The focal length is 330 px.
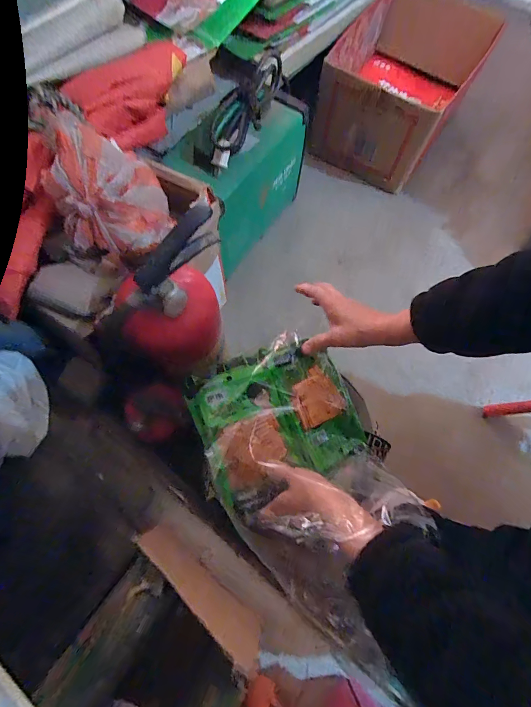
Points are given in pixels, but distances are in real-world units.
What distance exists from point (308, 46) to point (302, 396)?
33.44 inches

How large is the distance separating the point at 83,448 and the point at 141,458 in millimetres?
83

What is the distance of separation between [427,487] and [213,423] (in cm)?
48.5

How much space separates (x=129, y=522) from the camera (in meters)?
0.451

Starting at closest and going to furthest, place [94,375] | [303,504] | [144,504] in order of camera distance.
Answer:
1. [303,504]
2. [144,504]
3. [94,375]

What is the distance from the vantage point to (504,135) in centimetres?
113.5

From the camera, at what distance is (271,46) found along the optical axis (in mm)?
734

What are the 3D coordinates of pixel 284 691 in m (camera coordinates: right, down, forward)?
(0.024, 0.426, 0.416)

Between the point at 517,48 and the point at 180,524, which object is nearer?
the point at 180,524

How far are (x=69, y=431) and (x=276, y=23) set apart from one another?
918mm

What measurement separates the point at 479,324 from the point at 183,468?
467 millimetres

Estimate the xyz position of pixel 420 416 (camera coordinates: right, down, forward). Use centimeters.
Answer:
(34.0, 13.8, 72.8)

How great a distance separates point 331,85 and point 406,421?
31.41 inches

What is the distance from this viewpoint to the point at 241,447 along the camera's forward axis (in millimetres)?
418

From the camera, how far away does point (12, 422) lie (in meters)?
0.413

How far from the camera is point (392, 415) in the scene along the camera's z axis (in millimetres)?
727

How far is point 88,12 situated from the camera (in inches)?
18.73

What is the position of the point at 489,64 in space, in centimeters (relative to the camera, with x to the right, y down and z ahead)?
(77.6, -100.1, 114.4)

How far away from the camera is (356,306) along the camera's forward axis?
45.3cm

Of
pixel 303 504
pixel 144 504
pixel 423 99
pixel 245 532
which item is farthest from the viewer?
pixel 423 99

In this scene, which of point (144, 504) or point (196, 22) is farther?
point (196, 22)

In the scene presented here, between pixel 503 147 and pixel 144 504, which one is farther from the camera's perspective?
pixel 503 147

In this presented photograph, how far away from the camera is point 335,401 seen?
0.475 m
